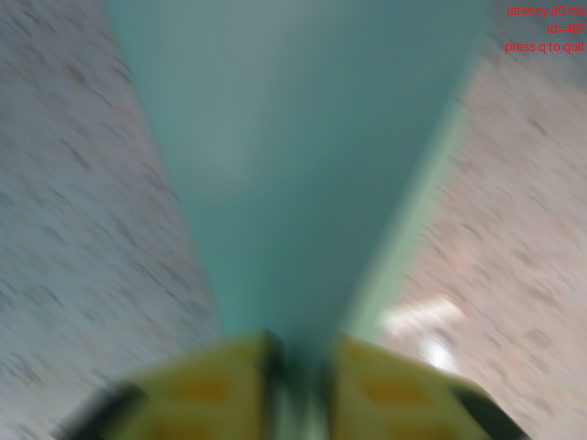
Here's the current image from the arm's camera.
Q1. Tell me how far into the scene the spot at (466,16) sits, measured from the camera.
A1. 11.4 centimetres

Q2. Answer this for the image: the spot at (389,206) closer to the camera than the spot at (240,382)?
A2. No

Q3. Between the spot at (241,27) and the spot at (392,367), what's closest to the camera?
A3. The spot at (392,367)

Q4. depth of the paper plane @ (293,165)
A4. 11.7 centimetres

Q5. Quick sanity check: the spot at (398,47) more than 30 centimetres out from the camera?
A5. No

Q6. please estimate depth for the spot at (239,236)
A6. 11.4 centimetres

